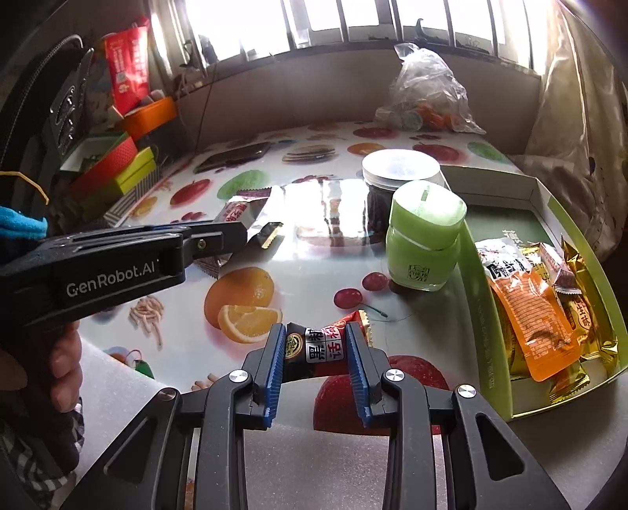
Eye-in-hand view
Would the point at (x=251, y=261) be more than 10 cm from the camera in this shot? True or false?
True

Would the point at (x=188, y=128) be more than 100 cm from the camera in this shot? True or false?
False

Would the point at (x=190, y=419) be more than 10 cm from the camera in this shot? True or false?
False

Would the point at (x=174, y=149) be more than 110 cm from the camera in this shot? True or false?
False

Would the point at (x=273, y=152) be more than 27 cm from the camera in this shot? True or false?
True

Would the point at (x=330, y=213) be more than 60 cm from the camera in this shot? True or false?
False

